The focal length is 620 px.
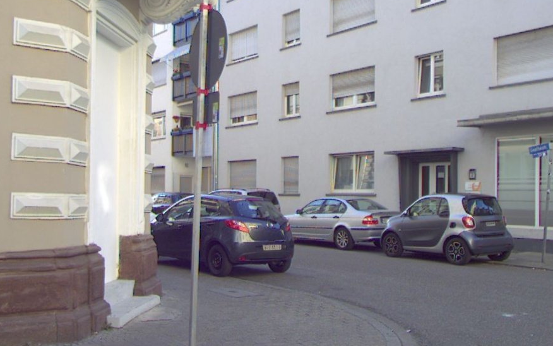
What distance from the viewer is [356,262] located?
12.8 metres

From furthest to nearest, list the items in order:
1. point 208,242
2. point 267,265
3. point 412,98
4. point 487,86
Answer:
point 412,98
point 487,86
point 267,265
point 208,242

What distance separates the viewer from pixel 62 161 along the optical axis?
6.15m

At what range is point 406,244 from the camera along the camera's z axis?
1534 cm

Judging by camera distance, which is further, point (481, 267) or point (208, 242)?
point (481, 267)

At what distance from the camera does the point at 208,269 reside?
37.0 ft

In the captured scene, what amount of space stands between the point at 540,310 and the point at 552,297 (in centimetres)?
109

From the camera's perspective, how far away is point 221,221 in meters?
11.1

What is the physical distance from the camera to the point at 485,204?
14902 mm

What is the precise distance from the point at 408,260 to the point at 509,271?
6.76 ft

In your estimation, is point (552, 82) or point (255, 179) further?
point (255, 179)

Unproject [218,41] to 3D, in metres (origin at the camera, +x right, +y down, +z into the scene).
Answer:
(-0.44, -0.94, 4.64)

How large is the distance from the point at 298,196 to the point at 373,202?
664 cm

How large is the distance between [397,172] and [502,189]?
138 inches

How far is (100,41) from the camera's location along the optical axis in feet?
25.0

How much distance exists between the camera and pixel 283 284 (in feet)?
32.8

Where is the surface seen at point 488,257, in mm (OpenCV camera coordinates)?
(4876, 1894, 14960)

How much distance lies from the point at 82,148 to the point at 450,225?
9.93m

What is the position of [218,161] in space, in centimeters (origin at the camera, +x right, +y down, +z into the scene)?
(-270, -52, 2837)

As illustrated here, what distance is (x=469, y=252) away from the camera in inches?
614

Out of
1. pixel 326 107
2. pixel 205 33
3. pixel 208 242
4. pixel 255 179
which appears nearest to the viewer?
pixel 205 33

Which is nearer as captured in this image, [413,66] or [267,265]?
[267,265]

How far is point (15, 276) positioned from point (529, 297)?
23.4ft
